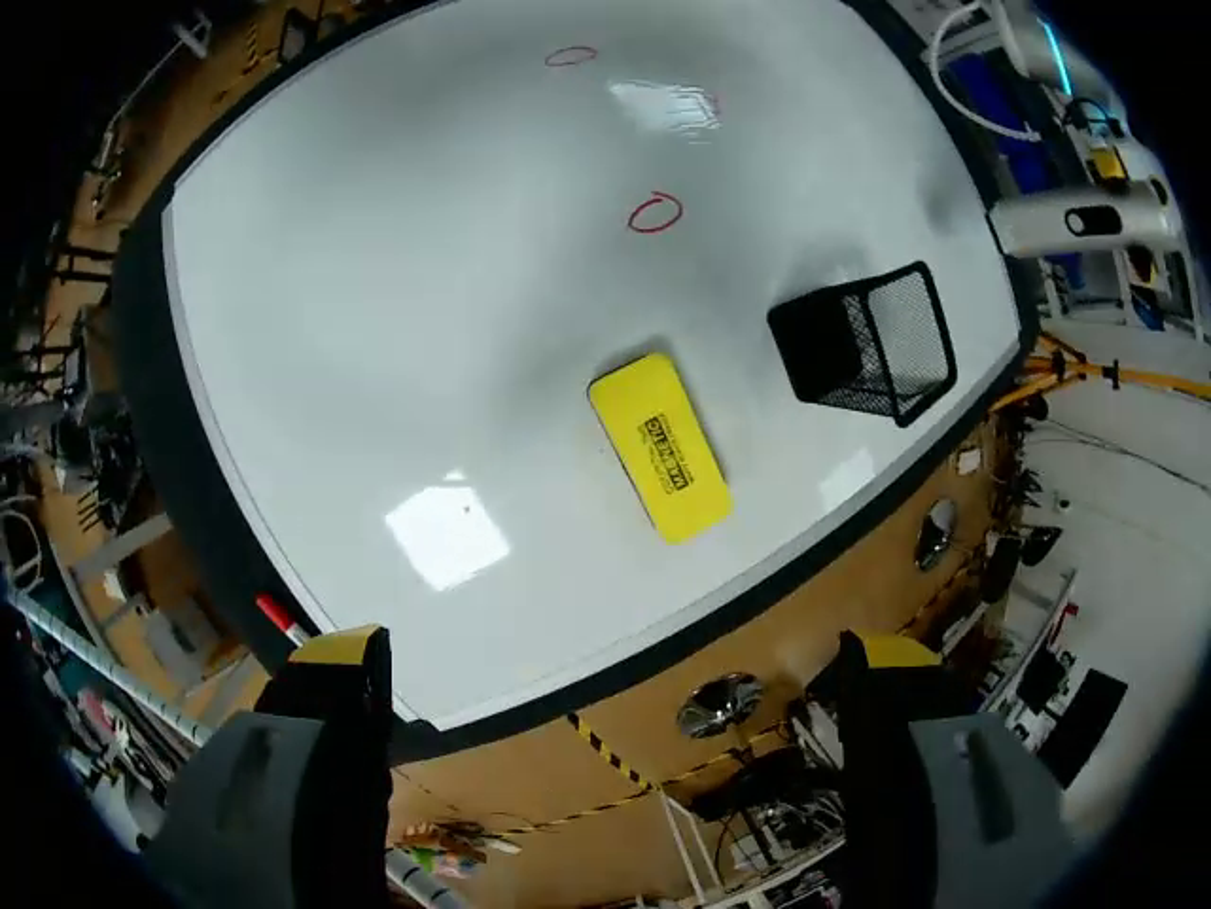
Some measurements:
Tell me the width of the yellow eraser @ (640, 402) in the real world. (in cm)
About 4.8 centimeters

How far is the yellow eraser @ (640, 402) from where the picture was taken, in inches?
About 8.6 inches

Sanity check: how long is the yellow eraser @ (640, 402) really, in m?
About 0.106 meters

